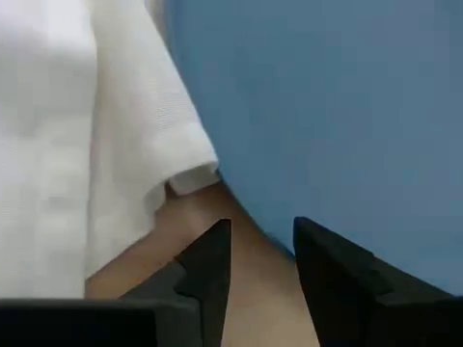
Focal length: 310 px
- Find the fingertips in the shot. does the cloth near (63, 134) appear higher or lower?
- The cloth near (63, 134) is higher in the shot.
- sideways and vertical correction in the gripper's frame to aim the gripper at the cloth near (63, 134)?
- You'd move 0.070 m left and 0.032 m up.
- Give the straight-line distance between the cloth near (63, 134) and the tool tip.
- Around 0.078 m to the cloth near (63, 134).
